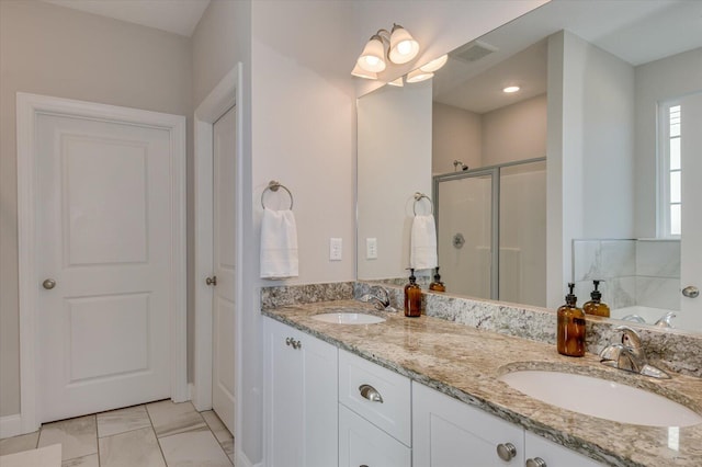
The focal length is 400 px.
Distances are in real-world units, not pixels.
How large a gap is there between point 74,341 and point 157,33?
84.7 inches

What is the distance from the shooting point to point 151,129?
9.24 feet

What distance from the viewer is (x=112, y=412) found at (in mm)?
2670

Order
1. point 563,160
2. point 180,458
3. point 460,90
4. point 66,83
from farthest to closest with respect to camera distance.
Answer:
1. point 66,83
2. point 180,458
3. point 460,90
4. point 563,160

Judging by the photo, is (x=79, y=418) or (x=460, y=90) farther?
(x=79, y=418)

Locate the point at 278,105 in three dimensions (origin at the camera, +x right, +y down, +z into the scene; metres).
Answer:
(-0.35, -0.62, 1.93)

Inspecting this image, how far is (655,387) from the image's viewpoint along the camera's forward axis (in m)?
0.90

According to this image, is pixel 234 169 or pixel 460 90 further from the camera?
pixel 234 169

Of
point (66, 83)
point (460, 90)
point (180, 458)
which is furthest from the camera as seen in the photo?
point (66, 83)

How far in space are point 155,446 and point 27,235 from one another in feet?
4.76

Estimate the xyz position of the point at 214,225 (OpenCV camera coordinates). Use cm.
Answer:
(-93, -6, 272)

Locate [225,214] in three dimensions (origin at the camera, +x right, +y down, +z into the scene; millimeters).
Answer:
(-795, -122, 2529)

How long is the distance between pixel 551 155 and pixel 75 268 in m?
2.79

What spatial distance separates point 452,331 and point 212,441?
1.68 metres

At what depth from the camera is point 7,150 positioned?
233 cm

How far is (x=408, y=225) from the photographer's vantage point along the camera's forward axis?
6.30 feet

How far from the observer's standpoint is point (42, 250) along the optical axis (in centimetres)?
248

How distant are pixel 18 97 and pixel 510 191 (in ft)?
9.09

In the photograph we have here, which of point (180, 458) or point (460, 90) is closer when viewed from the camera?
point (460, 90)

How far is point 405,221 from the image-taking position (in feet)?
6.35

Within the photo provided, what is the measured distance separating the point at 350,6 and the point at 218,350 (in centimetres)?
225

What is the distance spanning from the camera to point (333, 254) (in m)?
2.13

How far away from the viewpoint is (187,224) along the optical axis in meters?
2.86
